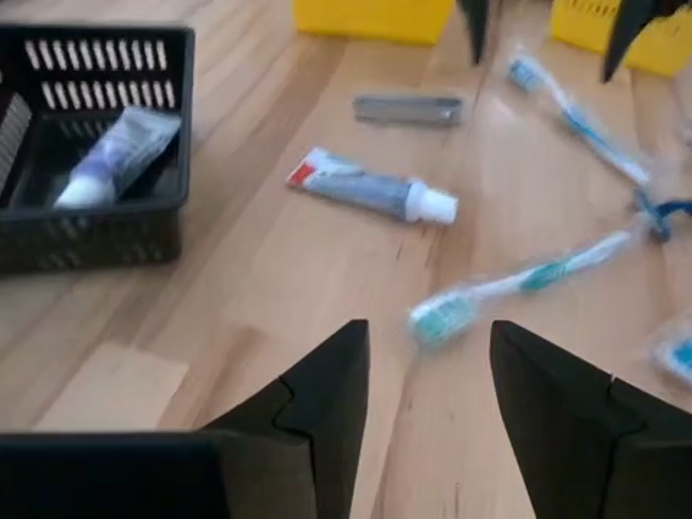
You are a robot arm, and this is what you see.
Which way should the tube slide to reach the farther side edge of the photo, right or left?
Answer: right
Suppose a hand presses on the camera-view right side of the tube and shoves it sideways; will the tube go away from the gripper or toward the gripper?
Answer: away from the gripper
